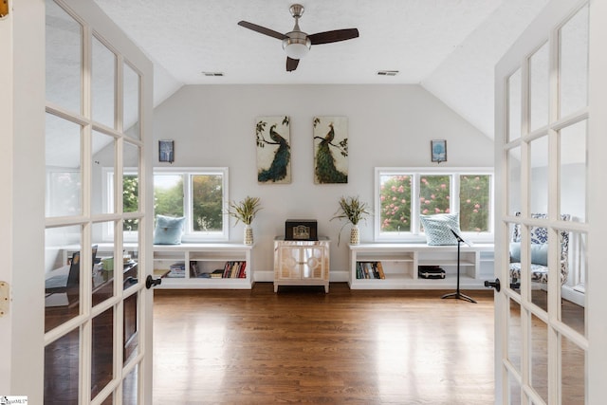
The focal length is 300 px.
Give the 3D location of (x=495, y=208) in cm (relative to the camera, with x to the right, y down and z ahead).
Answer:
(84, 2, 132)

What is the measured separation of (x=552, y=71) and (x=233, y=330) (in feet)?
9.19

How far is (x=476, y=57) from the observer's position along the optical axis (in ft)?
10.3

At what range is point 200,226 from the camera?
4.41 m

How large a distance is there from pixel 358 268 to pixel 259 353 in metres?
2.08

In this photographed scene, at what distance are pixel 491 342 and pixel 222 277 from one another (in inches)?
122

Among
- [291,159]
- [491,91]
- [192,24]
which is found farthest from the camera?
[291,159]

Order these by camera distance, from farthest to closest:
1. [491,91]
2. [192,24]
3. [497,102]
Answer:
[491,91], [192,24], [497,102]

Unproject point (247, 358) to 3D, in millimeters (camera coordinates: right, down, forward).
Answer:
(-427, 1176, 2285)

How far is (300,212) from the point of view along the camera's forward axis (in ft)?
14.3

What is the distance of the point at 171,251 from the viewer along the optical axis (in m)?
4.08

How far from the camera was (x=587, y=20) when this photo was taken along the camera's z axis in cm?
80

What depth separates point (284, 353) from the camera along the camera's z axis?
2.35 metres

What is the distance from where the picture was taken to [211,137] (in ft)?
14.3

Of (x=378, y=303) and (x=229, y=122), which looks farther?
(x=229, y=122)

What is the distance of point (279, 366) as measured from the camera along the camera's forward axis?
2164 millimetres

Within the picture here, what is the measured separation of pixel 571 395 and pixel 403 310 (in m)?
2.49

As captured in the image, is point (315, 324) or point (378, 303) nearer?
point (315, 324)

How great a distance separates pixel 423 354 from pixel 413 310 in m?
0.95

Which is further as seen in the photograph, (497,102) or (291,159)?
(291,159)

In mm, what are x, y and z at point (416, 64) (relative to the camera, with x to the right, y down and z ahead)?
(1356, -1656, 3615)

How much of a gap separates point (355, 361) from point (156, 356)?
151 cm

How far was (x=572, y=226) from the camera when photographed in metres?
0.86
